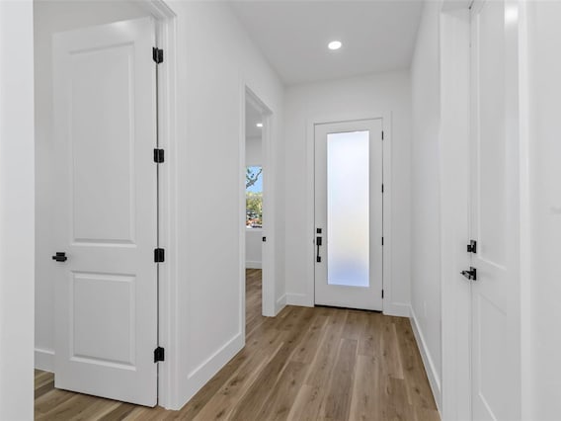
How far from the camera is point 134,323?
6.51 ft

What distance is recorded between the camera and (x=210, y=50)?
2.38 m

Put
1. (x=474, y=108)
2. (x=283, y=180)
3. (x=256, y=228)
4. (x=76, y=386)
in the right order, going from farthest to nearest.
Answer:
1. (x=256, y=228)
2. (x=283, y=180)
3. (x=76, y=386)
4. (x=474, y=108)

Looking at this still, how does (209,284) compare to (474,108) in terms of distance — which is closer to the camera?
(474,108)

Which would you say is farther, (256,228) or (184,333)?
(256,228)

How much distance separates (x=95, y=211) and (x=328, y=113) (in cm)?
303

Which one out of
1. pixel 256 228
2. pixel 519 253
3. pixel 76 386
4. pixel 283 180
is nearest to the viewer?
pixel 519 253

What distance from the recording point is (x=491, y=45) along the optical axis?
1475 mm

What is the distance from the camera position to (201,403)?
202 cm

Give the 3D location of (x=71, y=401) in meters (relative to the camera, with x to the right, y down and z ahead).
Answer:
(-1.33, 1.22, 2.01)

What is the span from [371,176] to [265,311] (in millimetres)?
2087

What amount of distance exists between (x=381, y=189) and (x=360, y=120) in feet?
2.93

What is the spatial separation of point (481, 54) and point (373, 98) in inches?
96.1

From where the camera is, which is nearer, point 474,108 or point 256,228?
point 474,108

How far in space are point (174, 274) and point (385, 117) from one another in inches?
124

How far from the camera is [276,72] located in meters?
3.92

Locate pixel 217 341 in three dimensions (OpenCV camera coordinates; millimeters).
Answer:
(-485, 1007, 2463)

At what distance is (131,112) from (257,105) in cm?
176

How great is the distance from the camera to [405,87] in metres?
3.88

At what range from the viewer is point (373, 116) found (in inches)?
156

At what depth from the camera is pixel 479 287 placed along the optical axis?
1.66 metres

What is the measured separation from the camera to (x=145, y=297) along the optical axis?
1.96 meters

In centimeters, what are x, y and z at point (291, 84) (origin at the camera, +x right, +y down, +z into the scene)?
(15, -167, 428)
